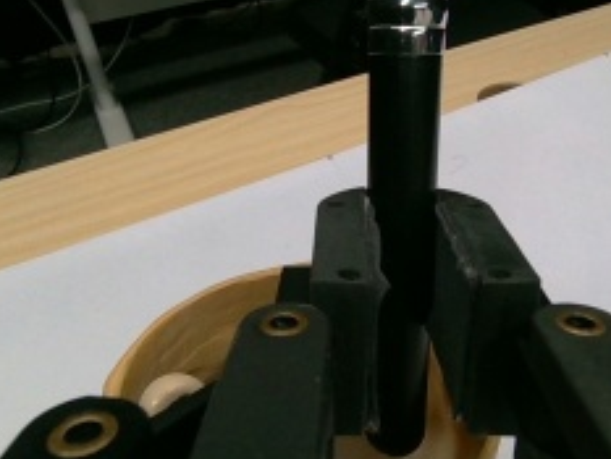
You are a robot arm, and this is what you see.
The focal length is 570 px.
Q1. Has the rod @ column 402, row 187 got more than 6 cm of space between it and the camera? Write 1 for yes and 0 for no.
A1. 1

Q2. Which lies at a shorter distance from the camera: the point at column 85, row 208 or the point at column 496, row 300?
A2. point at column 496, row 300

Q3. The point at column 263, row 420 is it farther from camera than the point at column 59, row 119? Write 1 for yes and 0 for no.
A3. 0

Q4. From the camera's viewpoint, is the point at column 528, row 56 closer in than the point at column 596, row 344? Write 1 for yes and 0 for no.
A4. 0

Q5. What's the camera depth reading for the point at column 486, row 253, in cm? Digits only.
A5. 8.0

Q6. Taking depth into account, what's the distance between the point at column 59, row 119 and the rod @ column 402, row 187, in cm? Digits only.
A6. 168.5

